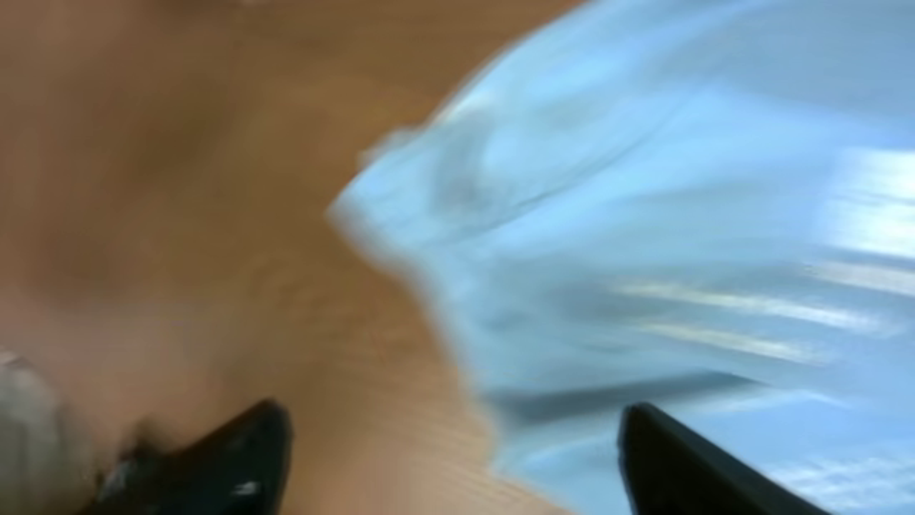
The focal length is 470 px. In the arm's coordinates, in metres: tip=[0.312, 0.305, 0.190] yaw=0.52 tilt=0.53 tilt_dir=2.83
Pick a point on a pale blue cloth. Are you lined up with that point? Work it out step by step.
Pale blue cloth: pixel (626, 219)
Where the gripper would land: (575, 301)
Gap right in the image ≈ 0.026 m
Gap up in the image ≈ 0.048 m
Image right, in the arm's axes = (cos(yaw), sin(yaw)) = (cos(0.52), sin(0.52)) = (0.868, 0.497)
Image up, in the arm's axes = (-sin(yaw), cos(yaw)) = (-0.497, 0.868)
Move = gap right × image right + gap up × image up = 0.026 × (0.868, 0.497) + 0.048 × (-0.497, 0.868) = (-0.001, 0.055) m
Goal = tip + move = (0.312, 0.305) + (-0.001, 0.055) = (0.311, 0.360) m
Distance to move = √((-0.001)² + 0.055²) = 0.055 m
Lined up (within 0.02 m)? 0.055 ≥ 0.02, so no
